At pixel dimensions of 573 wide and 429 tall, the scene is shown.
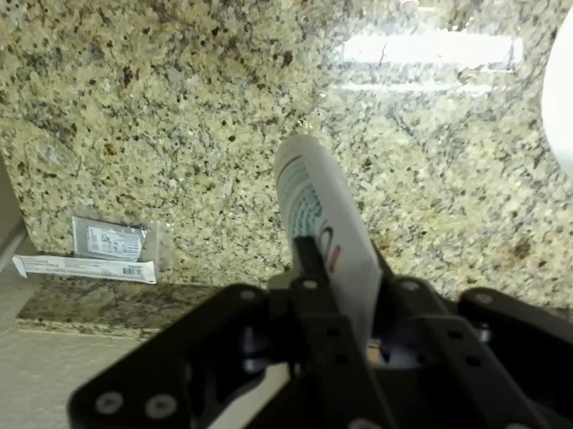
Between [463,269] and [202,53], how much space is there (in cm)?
35.8

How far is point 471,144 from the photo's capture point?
423 mm

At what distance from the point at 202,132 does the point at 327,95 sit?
12.6 centimetres

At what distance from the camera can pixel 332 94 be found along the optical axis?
0.402m

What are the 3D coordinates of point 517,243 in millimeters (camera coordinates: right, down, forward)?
(243, 31, 478)

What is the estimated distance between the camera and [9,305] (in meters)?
0.546

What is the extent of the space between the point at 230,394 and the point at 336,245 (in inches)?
2.20

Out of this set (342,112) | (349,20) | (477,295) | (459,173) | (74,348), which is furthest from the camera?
(74,348)

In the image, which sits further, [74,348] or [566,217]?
[74,348]

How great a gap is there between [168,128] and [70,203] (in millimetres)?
156

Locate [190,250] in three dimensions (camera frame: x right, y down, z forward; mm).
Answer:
(-113, 42, 506)

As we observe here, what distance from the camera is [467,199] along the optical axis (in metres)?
0.454

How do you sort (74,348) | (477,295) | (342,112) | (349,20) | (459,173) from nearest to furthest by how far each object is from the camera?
(477,295) → (349,20) → (342,112) → (459,173) → (74,348)

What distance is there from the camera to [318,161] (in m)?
0.181

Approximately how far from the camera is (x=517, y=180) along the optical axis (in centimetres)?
44.0

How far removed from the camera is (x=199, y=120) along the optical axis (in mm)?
419

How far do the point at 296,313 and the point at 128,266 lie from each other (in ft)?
1.501

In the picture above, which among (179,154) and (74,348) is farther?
(74,348)

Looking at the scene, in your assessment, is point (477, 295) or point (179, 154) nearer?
point (477, 295)

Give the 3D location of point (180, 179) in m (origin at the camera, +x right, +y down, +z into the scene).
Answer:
(-0.112, -0.037, 0.455)

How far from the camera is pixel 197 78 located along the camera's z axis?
15.66 inches

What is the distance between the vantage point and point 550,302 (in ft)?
1.697

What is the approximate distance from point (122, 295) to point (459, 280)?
0.397 m
